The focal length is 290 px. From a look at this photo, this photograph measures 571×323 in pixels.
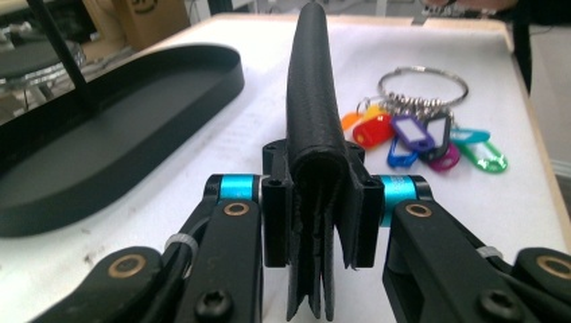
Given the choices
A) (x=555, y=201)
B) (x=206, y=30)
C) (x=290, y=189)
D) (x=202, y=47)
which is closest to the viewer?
(x=290, y=189)

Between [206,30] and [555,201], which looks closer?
[555,201]

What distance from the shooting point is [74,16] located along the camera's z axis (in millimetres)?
2187

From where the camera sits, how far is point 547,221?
17.2cm

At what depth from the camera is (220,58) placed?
38.0 centimetres

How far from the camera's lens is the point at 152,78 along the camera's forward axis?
0.383 metres

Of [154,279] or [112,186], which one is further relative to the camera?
[112,186]

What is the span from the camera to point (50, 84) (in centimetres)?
88.3

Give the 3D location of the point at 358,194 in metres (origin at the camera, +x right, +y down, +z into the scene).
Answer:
(0.020, 0.009, 0.078)

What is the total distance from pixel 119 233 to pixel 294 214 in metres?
0.160

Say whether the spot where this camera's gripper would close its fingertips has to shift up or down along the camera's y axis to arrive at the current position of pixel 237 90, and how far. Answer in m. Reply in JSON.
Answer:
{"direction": "up", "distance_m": 0.084}

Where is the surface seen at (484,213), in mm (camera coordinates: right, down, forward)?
(124, 33, 180)

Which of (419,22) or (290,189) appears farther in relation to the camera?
(419,22)

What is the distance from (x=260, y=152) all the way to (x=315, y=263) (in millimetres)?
163

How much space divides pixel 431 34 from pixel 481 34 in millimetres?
66

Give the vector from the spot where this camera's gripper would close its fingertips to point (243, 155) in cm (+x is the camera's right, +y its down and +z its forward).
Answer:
(-4.6, -1.1, 13.5)

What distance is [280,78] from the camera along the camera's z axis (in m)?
0.354

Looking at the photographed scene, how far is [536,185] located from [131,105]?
15.07 inches

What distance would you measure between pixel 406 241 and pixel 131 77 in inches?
15.47

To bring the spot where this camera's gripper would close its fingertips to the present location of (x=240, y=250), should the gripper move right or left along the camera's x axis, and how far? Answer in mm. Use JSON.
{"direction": "left", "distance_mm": 20}

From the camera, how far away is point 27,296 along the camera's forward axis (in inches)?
6.53

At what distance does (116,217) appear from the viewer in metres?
0.206

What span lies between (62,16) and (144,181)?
2664 millimetres

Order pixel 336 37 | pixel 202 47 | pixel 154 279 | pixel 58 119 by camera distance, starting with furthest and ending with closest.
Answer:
pixel 336 37 > pixel 202 47 > pixel 58 119 > pixel 154 279

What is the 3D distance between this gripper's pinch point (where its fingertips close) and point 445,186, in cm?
13.4

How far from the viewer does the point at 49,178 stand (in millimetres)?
245

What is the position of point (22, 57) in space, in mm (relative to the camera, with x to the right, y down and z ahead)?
(-832, -326, 919)
